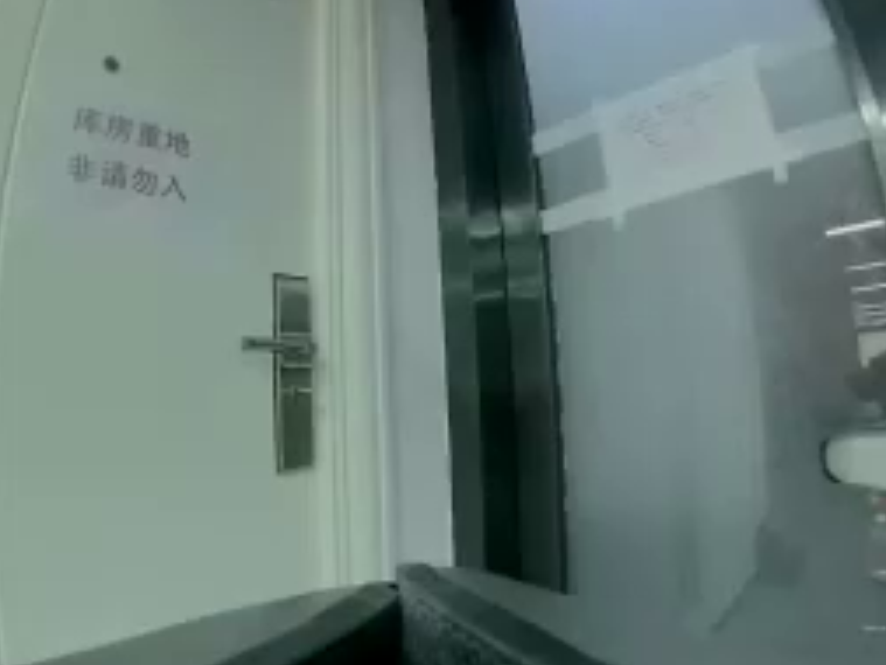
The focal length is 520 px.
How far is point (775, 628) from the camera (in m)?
0.710
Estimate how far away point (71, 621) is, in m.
0.584
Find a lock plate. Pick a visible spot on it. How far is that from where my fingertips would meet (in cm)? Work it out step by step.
Where the fingertips would meet: at (427, 566), depth ≈ 11.0 cm
Lock plate: at (288, 369), depth ≈ 88.1 cm
Ahead = object depth - fingertip depth = 88.1 - 11.0 = 77.1 cm
Right of the fingertips ≈ -18.2 cm
Down from the fingertips ≈ 2.3 cm
Distance = √(ahead² + right² + down²) = √(77.1² + (-18.2)² + 2.3²) = 79.3 cm
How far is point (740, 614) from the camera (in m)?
0.759
